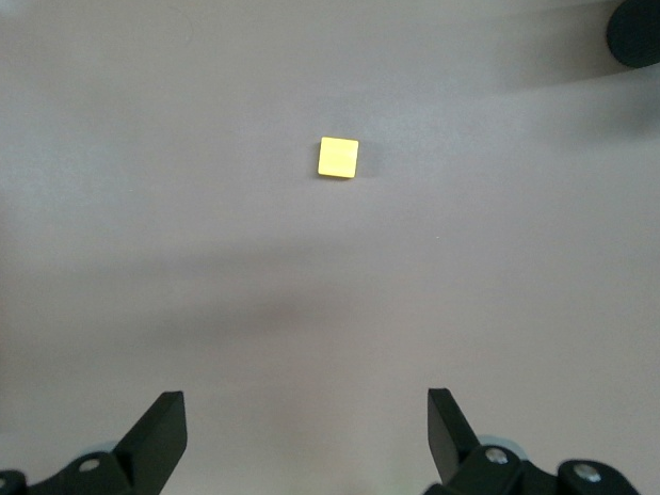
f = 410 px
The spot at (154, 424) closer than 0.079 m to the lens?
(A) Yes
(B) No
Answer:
B
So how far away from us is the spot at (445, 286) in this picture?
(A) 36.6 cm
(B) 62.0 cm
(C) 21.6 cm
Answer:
B
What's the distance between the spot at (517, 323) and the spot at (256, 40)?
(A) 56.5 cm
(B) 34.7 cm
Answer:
A
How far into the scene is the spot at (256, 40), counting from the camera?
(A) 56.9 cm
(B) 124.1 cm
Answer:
A
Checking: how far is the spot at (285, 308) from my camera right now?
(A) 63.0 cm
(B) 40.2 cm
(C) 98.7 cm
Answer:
A
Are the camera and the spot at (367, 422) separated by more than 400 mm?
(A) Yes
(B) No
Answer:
A
